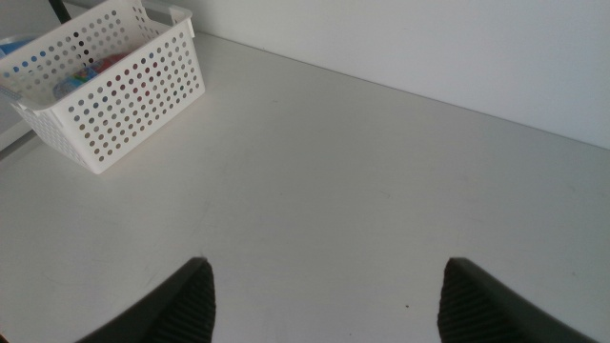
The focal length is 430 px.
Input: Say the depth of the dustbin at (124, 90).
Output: 62.1 centimetres
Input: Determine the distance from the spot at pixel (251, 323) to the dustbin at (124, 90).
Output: 37.5 centimetres
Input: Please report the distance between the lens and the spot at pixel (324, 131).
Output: 67.7 centimetres
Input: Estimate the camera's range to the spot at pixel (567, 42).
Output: 52.9 centimetres
